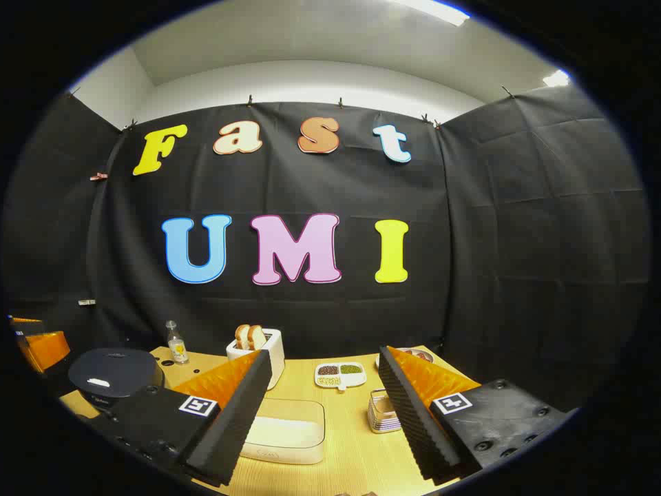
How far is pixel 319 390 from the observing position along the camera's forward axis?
50.9 cm

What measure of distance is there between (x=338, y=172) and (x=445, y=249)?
695mm

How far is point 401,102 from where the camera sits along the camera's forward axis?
121.6 cm

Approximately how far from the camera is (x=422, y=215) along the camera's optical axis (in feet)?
3.41

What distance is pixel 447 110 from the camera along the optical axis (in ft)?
4.25

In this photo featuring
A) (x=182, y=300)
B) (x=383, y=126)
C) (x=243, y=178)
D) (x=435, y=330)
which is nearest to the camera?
(x=182, y=300)

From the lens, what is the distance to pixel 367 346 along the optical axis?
887mm

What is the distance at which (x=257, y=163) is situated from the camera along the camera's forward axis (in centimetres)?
88.7

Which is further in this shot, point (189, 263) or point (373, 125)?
point (373, 125)

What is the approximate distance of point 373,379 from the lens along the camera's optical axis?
0.56 meters

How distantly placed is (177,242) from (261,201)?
417mm

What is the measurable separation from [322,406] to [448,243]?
3.340ft

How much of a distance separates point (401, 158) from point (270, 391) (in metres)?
1.30

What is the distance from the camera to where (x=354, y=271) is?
91.9 centimetres

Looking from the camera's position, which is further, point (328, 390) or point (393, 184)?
point (393, 184)

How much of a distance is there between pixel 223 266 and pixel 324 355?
1.970ft

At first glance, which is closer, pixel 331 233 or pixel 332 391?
pixel 332 391

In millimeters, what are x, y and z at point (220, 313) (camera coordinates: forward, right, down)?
(784, -446, 303)

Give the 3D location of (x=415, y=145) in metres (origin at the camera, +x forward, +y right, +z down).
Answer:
(1.113, 0.508, -0.695)

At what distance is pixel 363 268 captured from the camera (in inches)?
36.58

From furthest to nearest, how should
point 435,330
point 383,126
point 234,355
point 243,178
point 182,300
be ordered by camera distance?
point 383,126, point 435,330, point 243,178, point 182,300, point 234,355

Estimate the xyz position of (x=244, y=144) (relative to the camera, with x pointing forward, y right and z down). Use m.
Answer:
(0.889, -0.407, -0.565)

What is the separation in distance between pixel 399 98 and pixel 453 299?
158.7 cm
